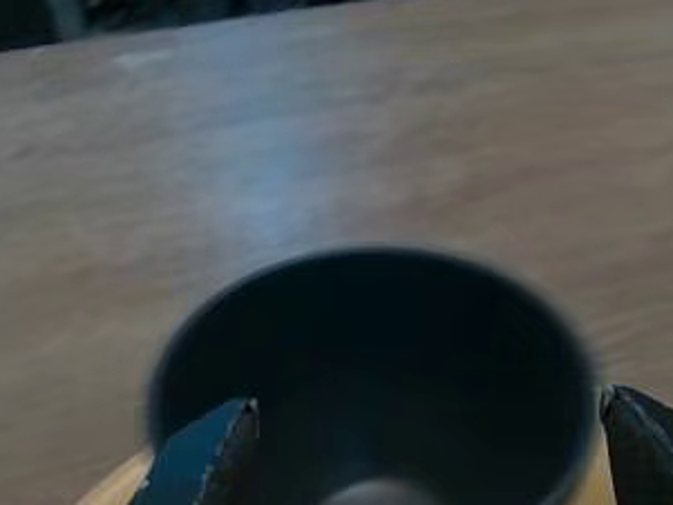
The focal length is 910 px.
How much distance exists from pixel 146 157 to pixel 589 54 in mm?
241

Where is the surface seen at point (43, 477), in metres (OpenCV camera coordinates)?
(-0.092, 0.072, 0.294)

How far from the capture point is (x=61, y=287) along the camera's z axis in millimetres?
373

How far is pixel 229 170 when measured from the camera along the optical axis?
0.436 metres

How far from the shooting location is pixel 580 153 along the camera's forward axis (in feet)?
1.390

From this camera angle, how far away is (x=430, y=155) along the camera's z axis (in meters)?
0.434

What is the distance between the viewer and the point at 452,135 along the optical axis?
0.445 metres

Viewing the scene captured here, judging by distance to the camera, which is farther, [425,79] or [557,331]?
[425,79]

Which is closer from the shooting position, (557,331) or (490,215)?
(557,331)

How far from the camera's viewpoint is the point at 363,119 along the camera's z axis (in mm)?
463

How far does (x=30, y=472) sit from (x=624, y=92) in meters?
0.332

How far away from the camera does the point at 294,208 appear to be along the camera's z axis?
40.8cm

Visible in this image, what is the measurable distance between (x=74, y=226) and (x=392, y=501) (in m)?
0.215

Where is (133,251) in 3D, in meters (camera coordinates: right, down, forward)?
(-0.084, 0.000, 0.390)

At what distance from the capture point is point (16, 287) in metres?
0.374

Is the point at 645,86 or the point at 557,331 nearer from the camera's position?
the point at 557,331

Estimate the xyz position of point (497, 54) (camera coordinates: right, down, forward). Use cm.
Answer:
(9.0, -10.8, 51.5)

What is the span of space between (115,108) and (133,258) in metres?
0.134

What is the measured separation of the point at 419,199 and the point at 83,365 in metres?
0.159

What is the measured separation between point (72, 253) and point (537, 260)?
0.629 feet

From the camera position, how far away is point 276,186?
0.423m
